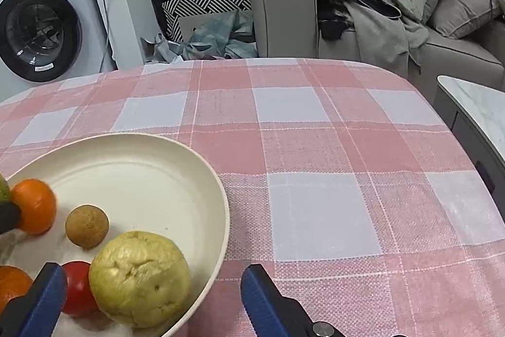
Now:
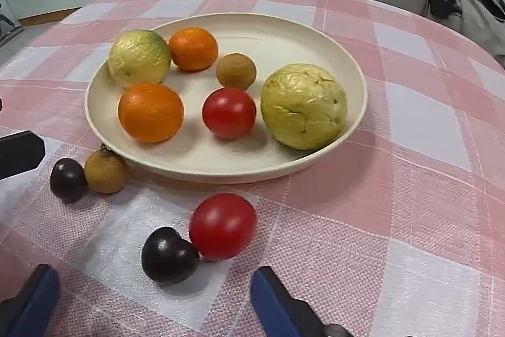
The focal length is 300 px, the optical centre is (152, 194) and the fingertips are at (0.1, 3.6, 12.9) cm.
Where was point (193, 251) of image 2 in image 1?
out of view
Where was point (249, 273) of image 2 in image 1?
out of view
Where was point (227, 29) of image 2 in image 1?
[88, 157]
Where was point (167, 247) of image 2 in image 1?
out of view
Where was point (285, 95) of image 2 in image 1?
[111, 285]
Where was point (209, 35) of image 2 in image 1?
[48, 190]
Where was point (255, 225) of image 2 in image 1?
out of view
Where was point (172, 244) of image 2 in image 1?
out of view
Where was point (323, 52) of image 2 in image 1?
[185, 167]
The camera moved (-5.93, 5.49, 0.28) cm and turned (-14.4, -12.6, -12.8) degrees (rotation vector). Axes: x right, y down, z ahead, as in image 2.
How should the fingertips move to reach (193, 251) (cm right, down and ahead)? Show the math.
Same point in image 1: out of view, so can't triangulate
Estimated depth ~ 13.1 cm
Right of the camera = (x - centre x) * depth / focal length = (193 - 152) * 13.1 / 300 = 1.8 cm
Down from the camera = (y - centre y) * depth / focal length = (251 - 194) * 13.1 / 300 = 2.5 cm
Offset = (right, down, depth) - fingertips = (1.8, 2.5, 13.1) - (0.1, 3.6, 12.9) = (1.7, -1.1, 0.2) cm
Would the fingertips close on that exact spot? maybe
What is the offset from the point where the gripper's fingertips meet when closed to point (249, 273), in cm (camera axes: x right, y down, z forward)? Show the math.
Same point in image 1: out of view, so can't triangulate
Estimated depth ~ 13.4 cm
Right of the camera ~ 4.6 cm
Down from the camera ~ 3.8 cm
Offset = (right, down, depth) - fingertips = (4.6, 3.8, 13.4) - (0.1, 3.6, 12.9) = (4.5, 0.2, 0.5) cm
Would the fingertips close on that exact spot? maybe
